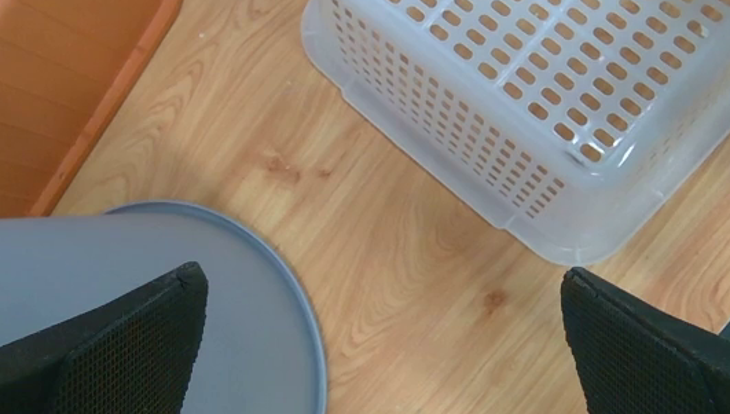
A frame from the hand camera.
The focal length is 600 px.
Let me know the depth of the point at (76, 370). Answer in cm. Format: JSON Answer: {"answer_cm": 8.8}
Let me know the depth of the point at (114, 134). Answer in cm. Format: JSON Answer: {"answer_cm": 44.6}
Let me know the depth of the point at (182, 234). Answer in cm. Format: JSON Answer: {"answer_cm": 36.2}
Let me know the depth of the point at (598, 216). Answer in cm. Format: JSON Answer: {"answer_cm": 31.6}
